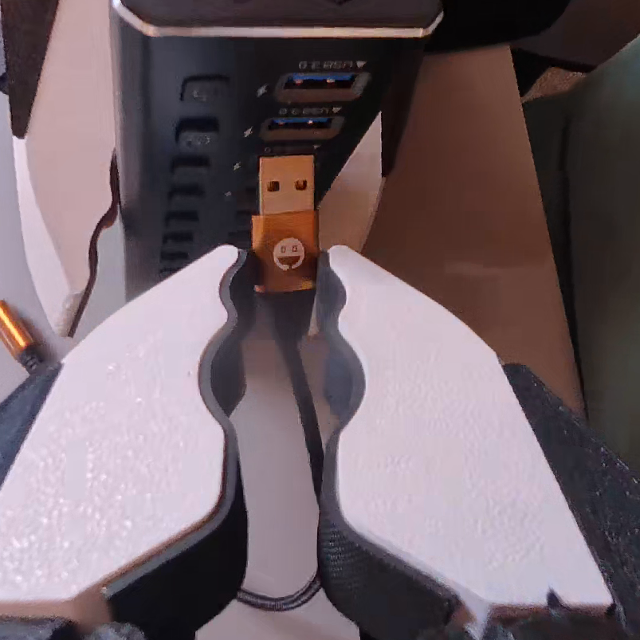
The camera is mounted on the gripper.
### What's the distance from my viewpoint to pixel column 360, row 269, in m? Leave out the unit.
0.118

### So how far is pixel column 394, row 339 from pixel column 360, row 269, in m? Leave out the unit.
0.022

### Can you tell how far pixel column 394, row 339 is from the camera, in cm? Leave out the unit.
10.0

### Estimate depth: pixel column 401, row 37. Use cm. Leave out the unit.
9.8

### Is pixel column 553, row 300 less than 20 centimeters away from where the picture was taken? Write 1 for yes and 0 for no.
0

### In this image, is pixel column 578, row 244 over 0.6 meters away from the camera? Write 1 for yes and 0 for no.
0

